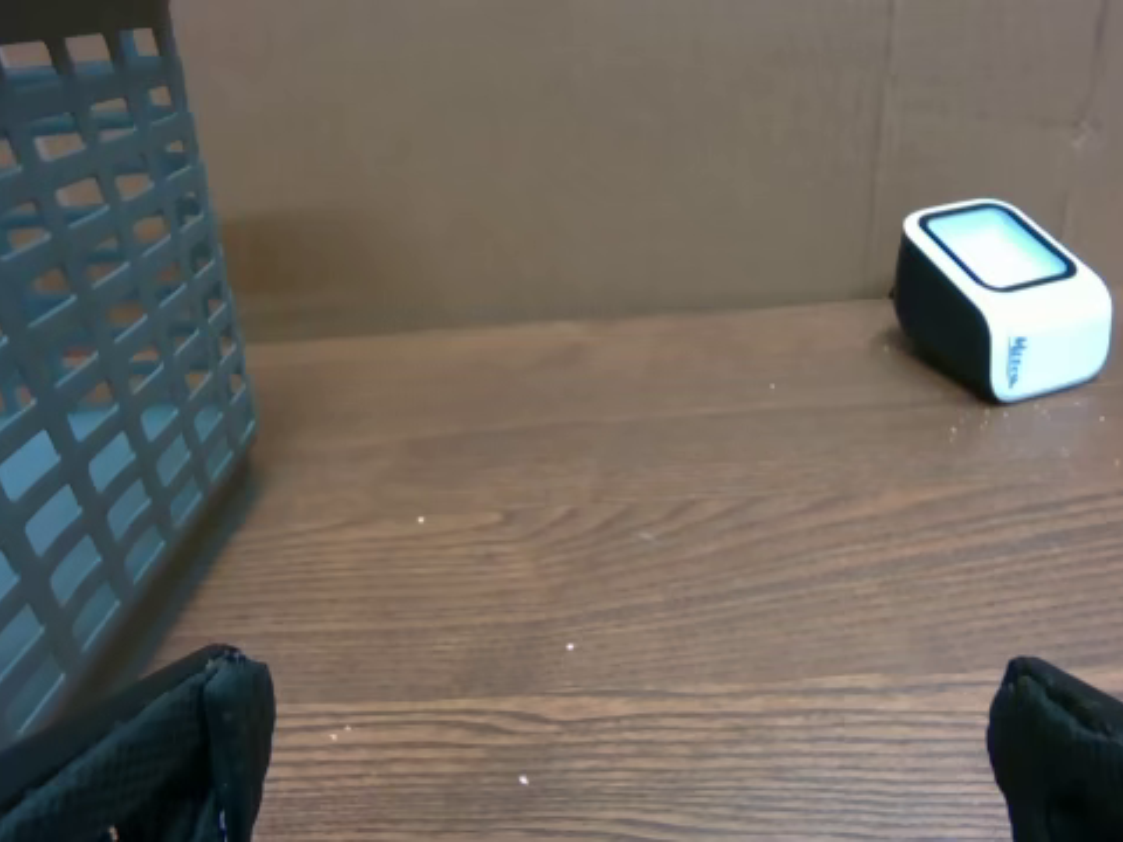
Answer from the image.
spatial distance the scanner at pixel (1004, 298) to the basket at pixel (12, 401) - 467 millimetres
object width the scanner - 104 millimetres
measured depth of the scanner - 436 millimetres
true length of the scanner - 148 millimetres
